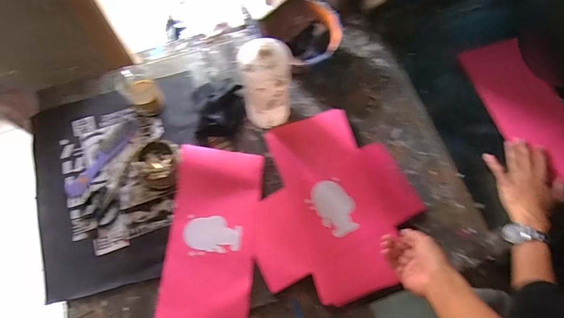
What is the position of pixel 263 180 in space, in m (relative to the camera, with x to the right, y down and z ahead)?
(-0.038, 0.044, 0.744)

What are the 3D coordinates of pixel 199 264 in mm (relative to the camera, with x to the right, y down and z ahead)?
(-158, 201, 691)

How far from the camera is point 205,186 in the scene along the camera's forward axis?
73.1 cm

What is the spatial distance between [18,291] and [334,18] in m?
1.71

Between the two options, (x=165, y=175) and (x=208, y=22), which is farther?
(x=208, y=22)

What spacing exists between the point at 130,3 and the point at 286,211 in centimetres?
95.4

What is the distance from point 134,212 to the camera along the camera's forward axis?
71.7 cm

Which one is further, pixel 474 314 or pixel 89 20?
pixel 89 20

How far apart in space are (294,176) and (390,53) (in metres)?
0.38

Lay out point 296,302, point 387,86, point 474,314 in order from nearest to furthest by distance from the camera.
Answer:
point 474,314 → point 296,302 → point 387,86

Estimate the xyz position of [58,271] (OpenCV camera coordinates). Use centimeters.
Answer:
(-42.5, 21.5, 69.0)

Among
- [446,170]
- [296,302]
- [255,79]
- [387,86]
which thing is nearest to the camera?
[255,79]

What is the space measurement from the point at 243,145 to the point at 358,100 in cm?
28.4

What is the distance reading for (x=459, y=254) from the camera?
69.9 centimetres

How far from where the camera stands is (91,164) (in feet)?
2.46

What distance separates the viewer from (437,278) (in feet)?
1.60

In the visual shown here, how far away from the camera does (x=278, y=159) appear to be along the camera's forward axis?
2.432 ft

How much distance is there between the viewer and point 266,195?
73.9cm

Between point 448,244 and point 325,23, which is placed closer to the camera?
point 448,244

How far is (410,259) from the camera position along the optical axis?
588 millimetres

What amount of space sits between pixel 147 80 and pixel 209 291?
1.428 feet

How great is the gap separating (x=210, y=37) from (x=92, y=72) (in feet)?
1.06

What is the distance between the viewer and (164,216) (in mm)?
720
